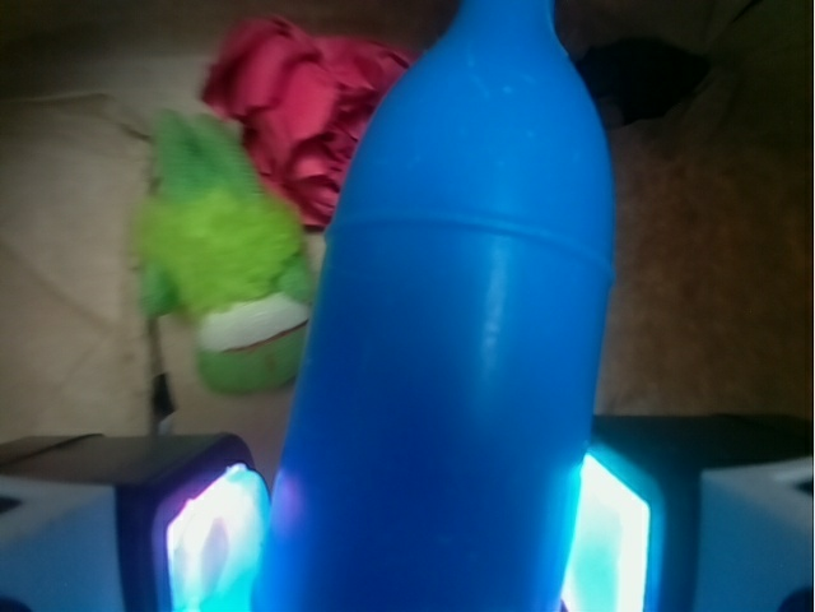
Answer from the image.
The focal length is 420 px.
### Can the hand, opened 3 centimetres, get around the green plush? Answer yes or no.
No.

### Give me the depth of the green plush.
About 10.6 centimetres.

